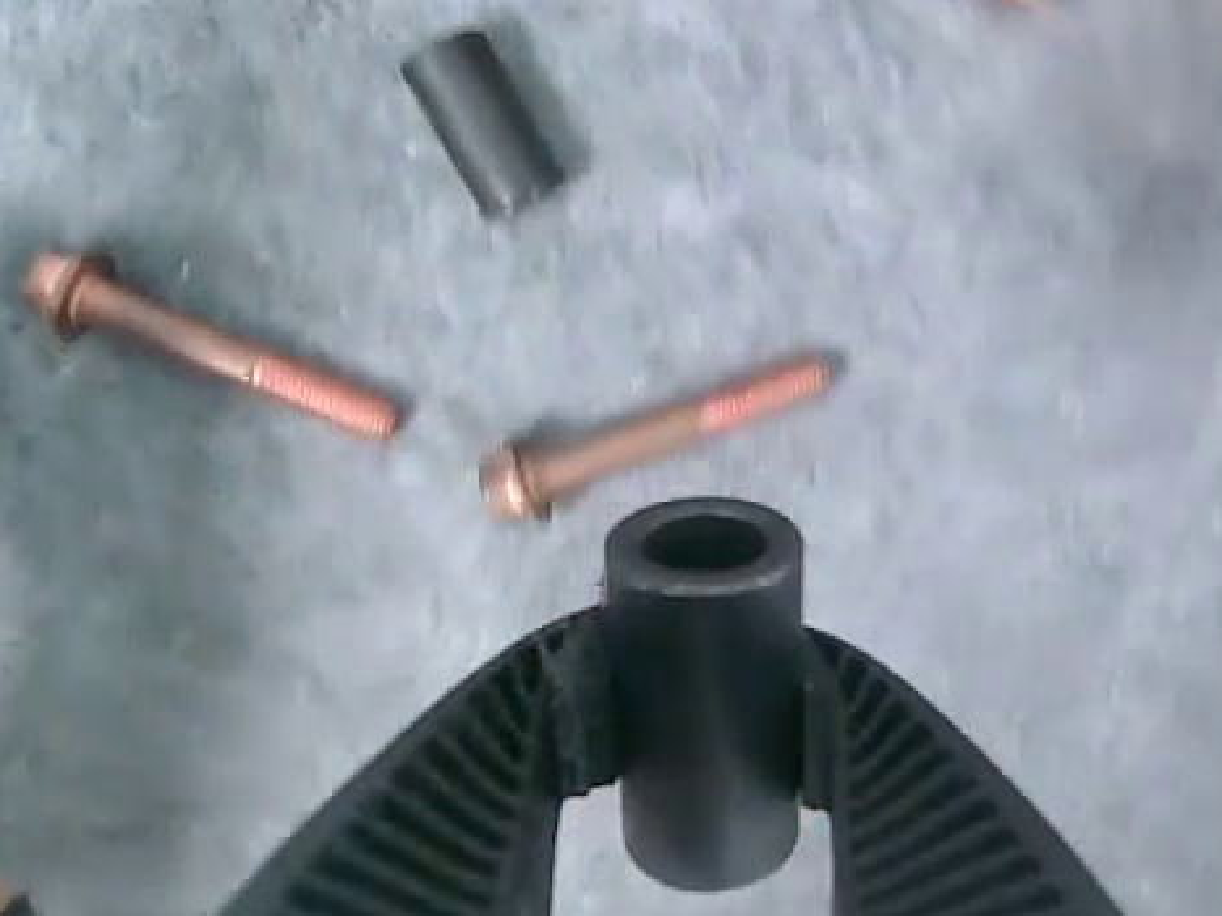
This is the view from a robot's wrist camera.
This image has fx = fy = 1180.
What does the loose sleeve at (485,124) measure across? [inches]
0.7 inches
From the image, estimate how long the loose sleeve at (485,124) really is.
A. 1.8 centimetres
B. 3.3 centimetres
B
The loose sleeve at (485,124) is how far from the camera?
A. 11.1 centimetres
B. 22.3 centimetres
B
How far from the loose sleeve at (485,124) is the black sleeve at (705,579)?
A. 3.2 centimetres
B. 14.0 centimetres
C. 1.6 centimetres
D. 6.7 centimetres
B
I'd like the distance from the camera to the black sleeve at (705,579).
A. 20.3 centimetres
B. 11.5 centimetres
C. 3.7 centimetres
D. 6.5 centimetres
B
